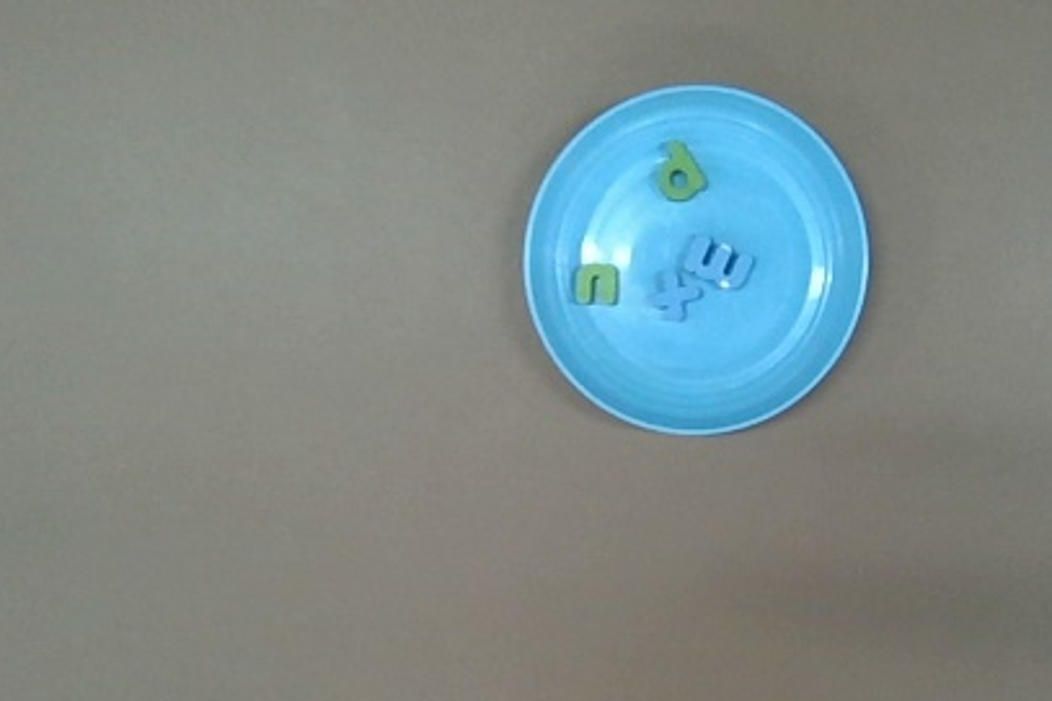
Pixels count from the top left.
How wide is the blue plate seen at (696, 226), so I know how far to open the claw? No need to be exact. Approximately 20 cm
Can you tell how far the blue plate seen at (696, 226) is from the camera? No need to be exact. Approximately 60 cm
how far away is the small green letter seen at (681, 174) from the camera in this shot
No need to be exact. Approximately 59 cm
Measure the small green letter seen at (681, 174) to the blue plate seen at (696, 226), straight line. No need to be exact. Approximately 3 cm
